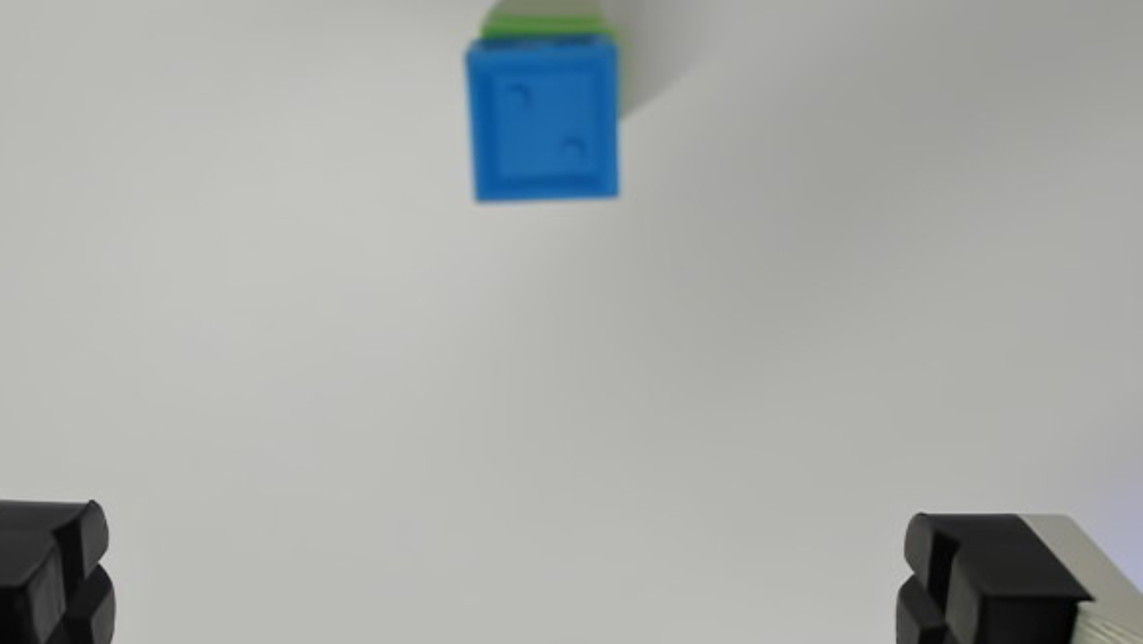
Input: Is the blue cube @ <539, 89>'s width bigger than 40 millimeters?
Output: yes
